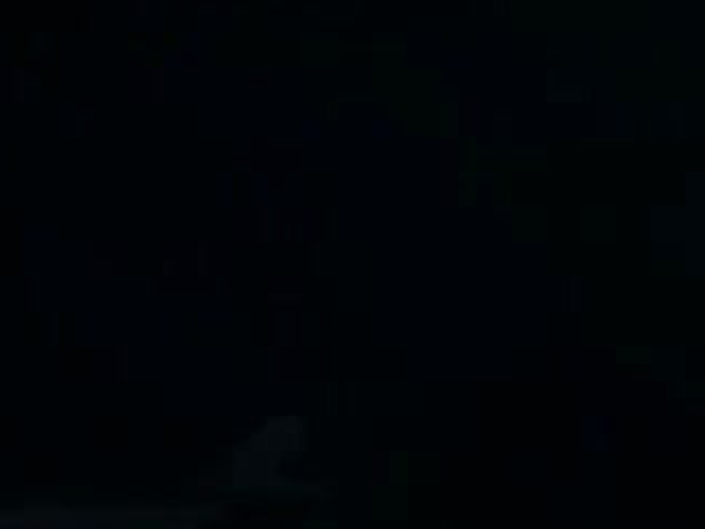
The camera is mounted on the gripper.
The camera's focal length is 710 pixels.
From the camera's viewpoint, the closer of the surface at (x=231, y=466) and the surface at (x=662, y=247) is the surface at (x=231, y=466).
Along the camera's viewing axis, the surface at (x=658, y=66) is 11cm out.
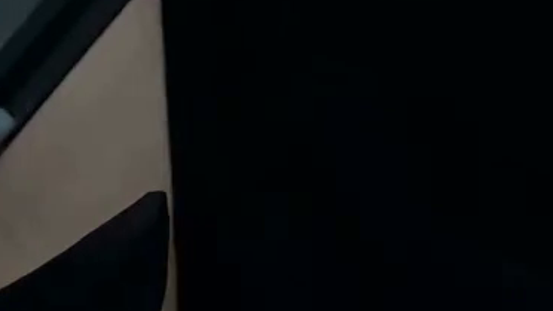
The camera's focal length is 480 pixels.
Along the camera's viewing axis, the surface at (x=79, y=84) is 11cm out.
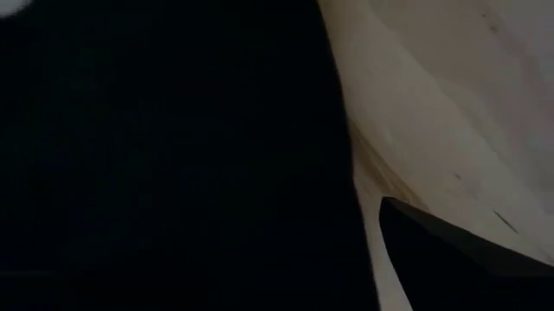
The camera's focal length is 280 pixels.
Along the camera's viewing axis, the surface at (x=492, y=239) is 14cm out.
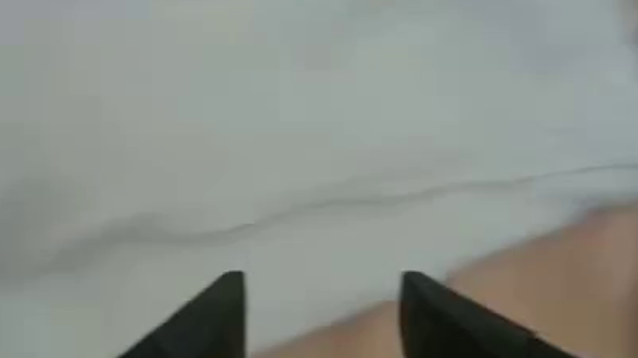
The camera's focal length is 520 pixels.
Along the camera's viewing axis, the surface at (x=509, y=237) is 30cm out.
